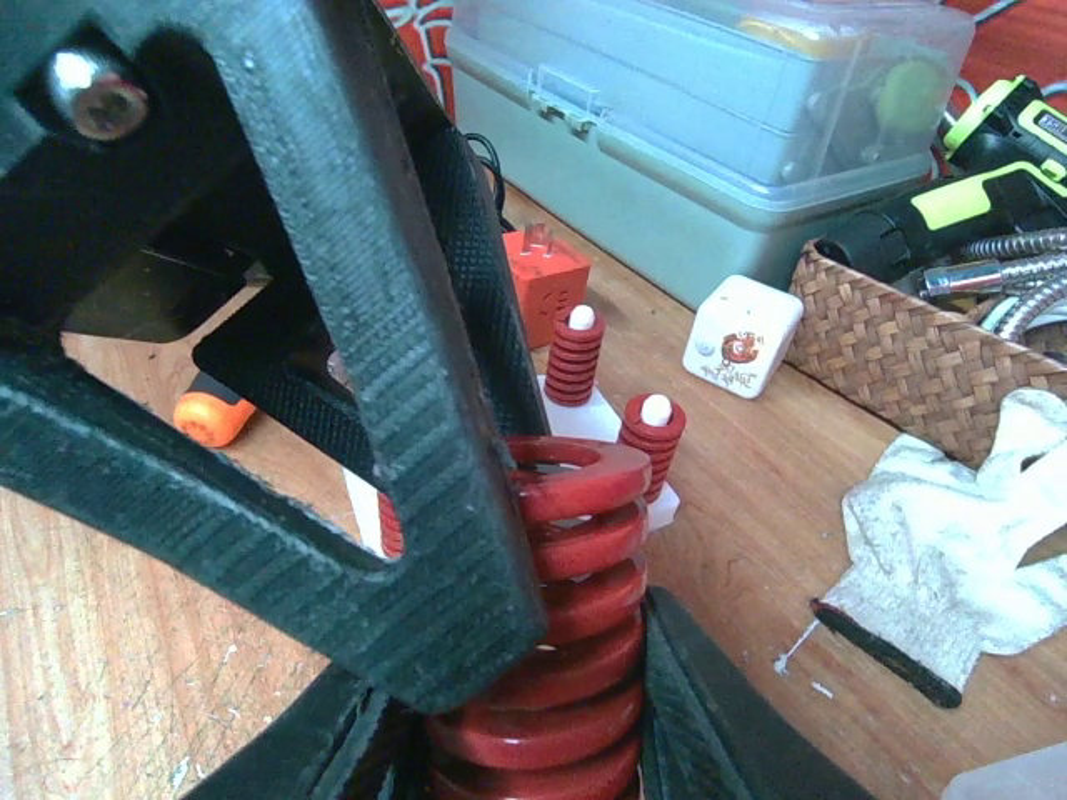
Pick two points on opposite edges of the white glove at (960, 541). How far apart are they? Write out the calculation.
Physical size ≈ 9.5 cm
Edge pixels: (846, 541), (1039, 541)
Size in pixels = 1039 − 846 = 193 px
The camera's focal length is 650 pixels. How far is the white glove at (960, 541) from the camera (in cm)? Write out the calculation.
Depth = focal length × physical size ÷ size in pixels = 650 × 9.5 ÷ 193 = 32.0 cm
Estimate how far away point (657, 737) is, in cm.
7.8
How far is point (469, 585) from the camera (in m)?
0.061
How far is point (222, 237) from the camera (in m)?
0.117
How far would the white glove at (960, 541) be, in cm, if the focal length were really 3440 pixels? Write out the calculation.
Depth = focal length × physical size ÷ size in pixels = 3440 × 9.5 ÷ 193 = 169.3 cm
